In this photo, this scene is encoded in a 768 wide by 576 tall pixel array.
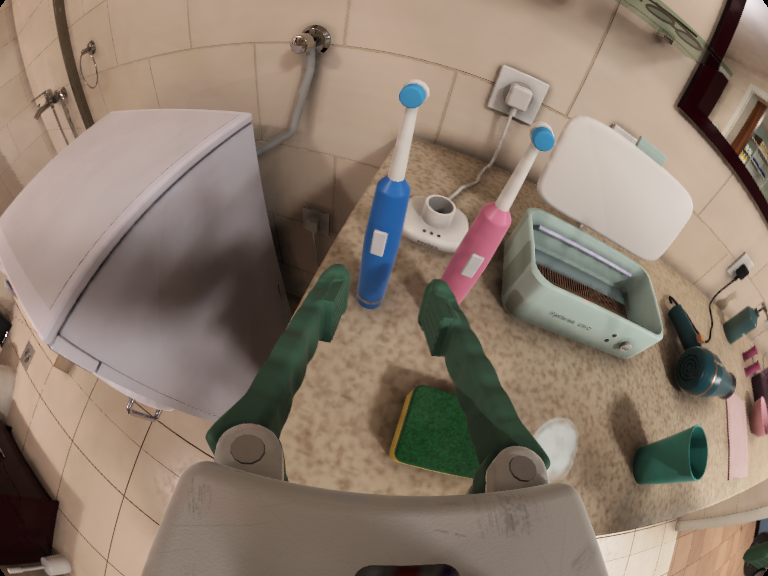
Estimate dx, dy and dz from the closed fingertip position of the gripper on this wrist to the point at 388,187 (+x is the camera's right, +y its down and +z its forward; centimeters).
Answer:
(0.2, -6.6, -1.0)

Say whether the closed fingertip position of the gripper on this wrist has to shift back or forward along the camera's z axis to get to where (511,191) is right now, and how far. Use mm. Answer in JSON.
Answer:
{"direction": "back", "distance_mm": 22}

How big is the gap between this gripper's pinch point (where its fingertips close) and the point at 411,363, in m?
0.108

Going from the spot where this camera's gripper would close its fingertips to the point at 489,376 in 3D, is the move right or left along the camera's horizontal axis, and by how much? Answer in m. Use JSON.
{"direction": "right", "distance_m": 0.042}

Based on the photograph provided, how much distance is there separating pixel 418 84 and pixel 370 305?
7.90 inches

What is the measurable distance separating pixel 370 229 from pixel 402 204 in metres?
0.033

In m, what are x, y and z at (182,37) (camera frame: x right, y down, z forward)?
(-0.474, -0.589, 0.365)

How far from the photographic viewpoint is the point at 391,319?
28.1 centimetres

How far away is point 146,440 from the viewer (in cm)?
73.6

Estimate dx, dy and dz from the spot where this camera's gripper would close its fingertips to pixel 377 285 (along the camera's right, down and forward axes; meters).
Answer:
(-0.006, -0.008, 0.070)

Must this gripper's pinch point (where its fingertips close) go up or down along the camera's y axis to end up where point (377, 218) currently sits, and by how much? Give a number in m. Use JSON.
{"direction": "up", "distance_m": 0.051}

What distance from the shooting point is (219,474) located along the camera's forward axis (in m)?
0.044

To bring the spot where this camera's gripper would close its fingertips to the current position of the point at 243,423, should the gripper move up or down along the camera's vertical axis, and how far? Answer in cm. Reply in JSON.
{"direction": "down", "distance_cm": 3.4}

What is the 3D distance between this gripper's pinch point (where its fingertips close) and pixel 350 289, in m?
0.121

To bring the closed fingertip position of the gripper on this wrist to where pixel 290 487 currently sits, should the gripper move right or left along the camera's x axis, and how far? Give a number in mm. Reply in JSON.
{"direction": "left", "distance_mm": 20}

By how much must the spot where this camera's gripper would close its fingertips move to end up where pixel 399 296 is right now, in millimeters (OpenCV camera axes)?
(15, 3, 120)

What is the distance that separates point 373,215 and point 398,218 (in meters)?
0.017

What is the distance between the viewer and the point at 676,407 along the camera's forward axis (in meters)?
0.261

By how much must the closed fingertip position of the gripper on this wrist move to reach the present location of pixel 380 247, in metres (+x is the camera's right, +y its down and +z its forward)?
(-0.003, -0.034, 0.026)

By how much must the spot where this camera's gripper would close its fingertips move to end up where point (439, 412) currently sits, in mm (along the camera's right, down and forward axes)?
(43, 92, 30)
